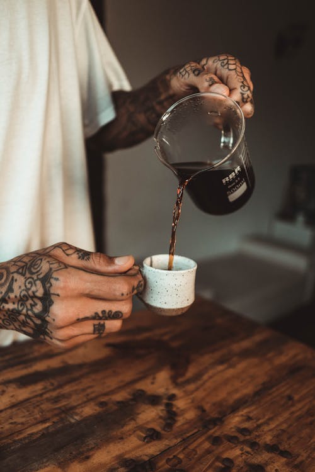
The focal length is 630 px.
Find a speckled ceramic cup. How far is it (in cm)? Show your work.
Location: (168, 284)
Opposite edges: (167, 254), (171, 316)
Size in the image = √((171 - 167)² + (316 - 254)²) = 62 px
Actual size ≈ 5.8 cm
Depth = focal length · actual size / size in the image = 630 · 5.8 / 62 = 58.9 cm
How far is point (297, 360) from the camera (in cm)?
67.0
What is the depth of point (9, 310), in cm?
56.2
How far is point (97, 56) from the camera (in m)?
0.781
